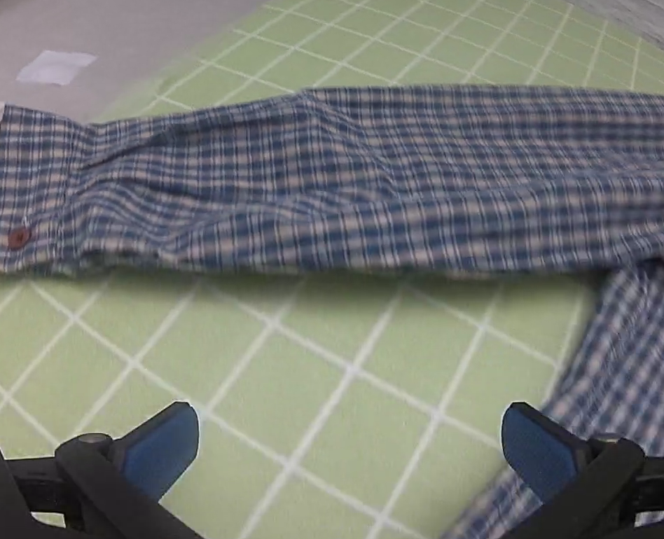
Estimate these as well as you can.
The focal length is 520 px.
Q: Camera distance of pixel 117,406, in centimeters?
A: ~18.9 centimeters.
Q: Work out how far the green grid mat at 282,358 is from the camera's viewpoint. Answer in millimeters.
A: ~206 millimeters.
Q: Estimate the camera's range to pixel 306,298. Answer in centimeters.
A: ~22.4 centimeters.
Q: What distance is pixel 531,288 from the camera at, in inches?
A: ~9.2 inches.
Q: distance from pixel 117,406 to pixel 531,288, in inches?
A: ~7.4 inches.
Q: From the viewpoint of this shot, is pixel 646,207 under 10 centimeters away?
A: No.
